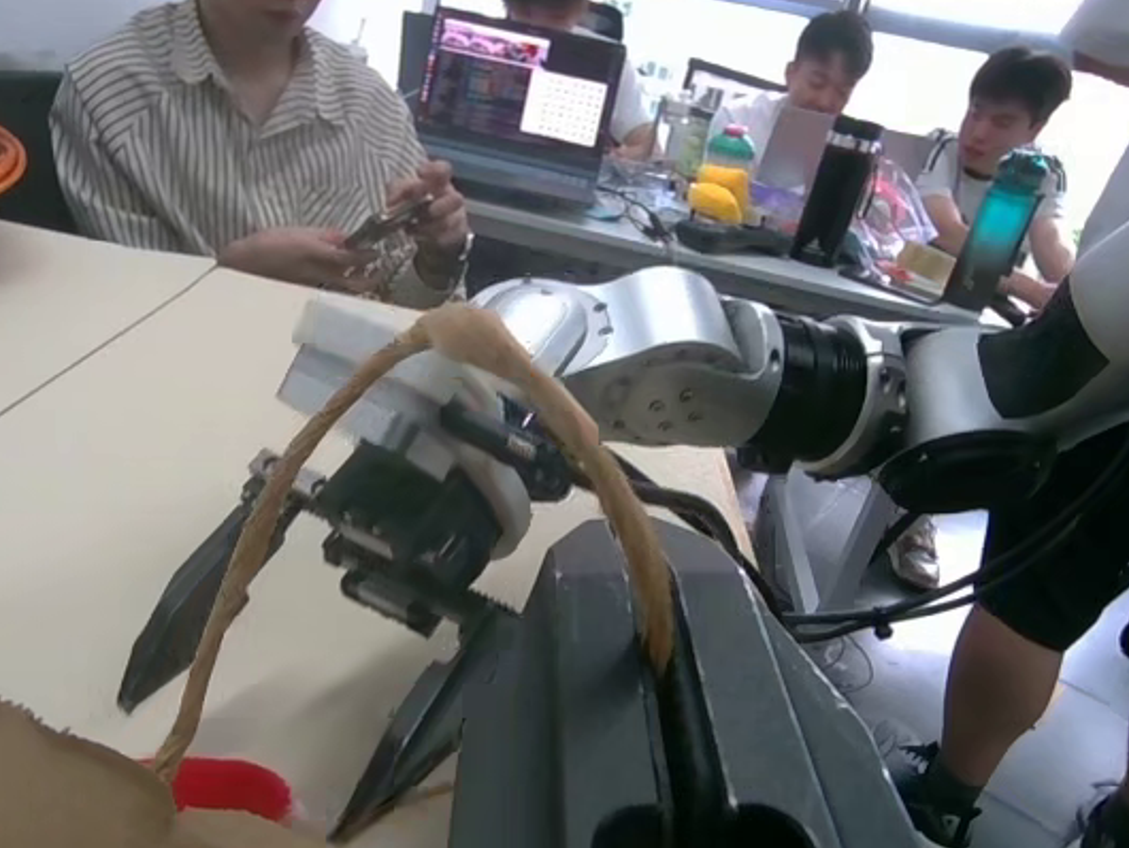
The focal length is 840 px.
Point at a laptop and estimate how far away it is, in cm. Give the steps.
Position in the image: (518, 96)
Edges: (422, 92), (607, 127)
Span in the image = √((607 − 422)² + (127 − 92)²) = 188 px
Real span ≈ 27.4 cm
Depth = focal length × real span ÷ span in the image = 840 × 27.4 ÷ 188 = 122.4 cm
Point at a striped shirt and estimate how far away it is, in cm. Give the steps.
Position in the image: (162, 169)
Edges: (54, 150), (389, 91)
Span in the image = √((389 − 54)² + (150 − 91)²) = 340 px
Real span ≈ 37.0 cm
Depth = focal length × real span ÷ span in the image = 840 × 37.0 ÷ 340 = 91.4 cm
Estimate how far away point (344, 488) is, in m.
0.247
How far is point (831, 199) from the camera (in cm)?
113.5
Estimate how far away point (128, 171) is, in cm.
88.0
